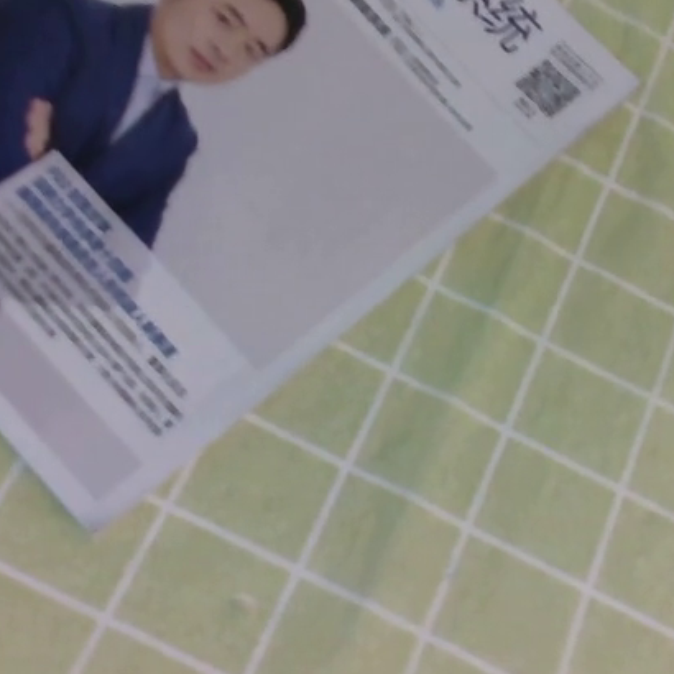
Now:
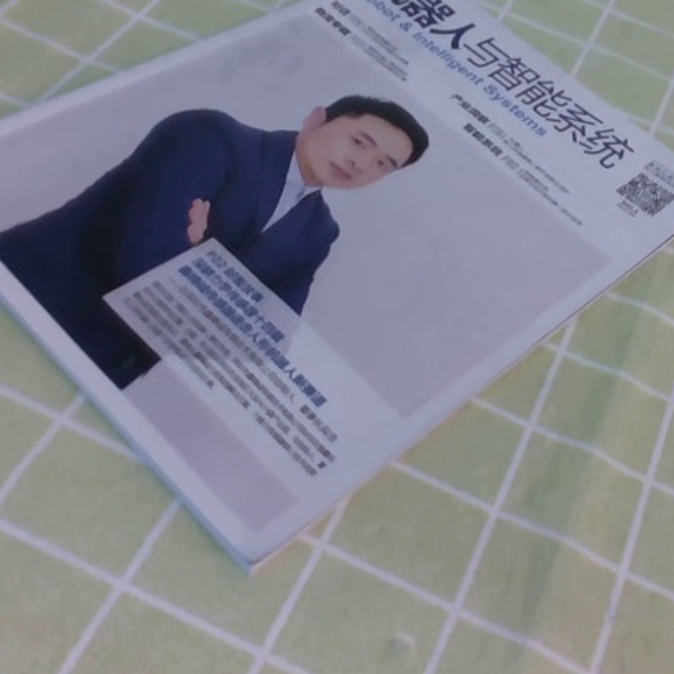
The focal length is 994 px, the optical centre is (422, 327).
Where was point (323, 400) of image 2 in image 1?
[172, 350]
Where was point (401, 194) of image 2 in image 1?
[276, 90]
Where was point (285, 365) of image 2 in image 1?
[133, 310]
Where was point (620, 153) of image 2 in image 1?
[525, 32]
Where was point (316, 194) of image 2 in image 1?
[173, 92]
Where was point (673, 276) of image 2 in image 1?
[565, 191]
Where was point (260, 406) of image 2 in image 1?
[105, 359]
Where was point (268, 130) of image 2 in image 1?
[120, 4]
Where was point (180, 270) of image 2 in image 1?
[18, 192]
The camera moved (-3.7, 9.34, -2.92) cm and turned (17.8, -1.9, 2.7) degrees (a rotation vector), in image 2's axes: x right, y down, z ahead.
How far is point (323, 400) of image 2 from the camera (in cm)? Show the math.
Same point in image 1: (172, 350)
Lens distortion: small
Without the rotation = (172, 350) rotated by (-17.8, 1.9, -2.7) degrees = (202, 682)
Disparity in y = 682 − 400 = 282 px
Pixels from centre = 682 − 327 = 355 px
Depth = (focal length × move down − pixels from centre × move ahead) / disparity = (994 × 9.34 − 355 × (-2.92)) / 282 = (9283.96 − (-1036.6)) / 282 = 10320.56 / 282 = 36.6 cm
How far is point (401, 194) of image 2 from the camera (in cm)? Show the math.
Same point in image 1: (276, 90)
Lens distortion: small
Without the rotation = (276, 90) rotated by (-17.8, 1.9, -2.7) degrees = (309, 410)
Disparity in y = 410 − 194 = 216 px
Pixels from centre = 410 − 327 = 83 px
Depth = (focal length × move down − pixels from centre × move ahead) / disparity = (994 × 9.34 − 83 × (-2.92)) / 216 = (9283.96 − (-242.36)) / 216 = 9526.32 / 216 = 44.1 cm
